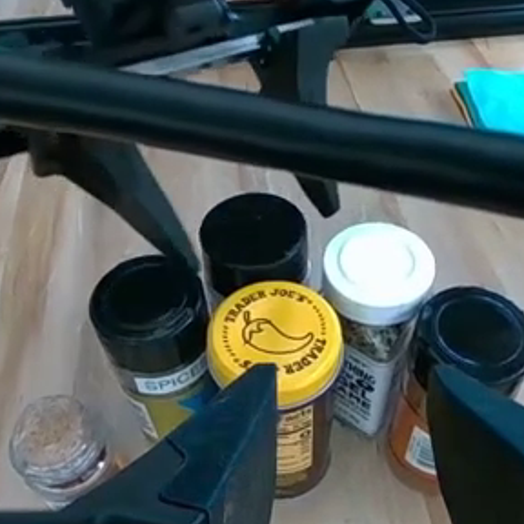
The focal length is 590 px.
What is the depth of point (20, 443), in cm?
24.0
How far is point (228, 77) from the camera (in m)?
0.54
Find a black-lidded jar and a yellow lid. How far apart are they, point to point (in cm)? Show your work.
Black-lidded jar: pixel (150, 310), depth ≈ 22.2 cm
Yellow lid: pixel (275, 328), depth ≈ 21.3 cm
Offset in the image plane ≈ 4.8 cm
Depth offset = 22.2 − 21.3 = 0.9 cm
Distance = √(offset in the image plane² + depth offset²) = √(4.8² + 0.9²) = 4.9 cm
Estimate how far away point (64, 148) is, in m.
0.22
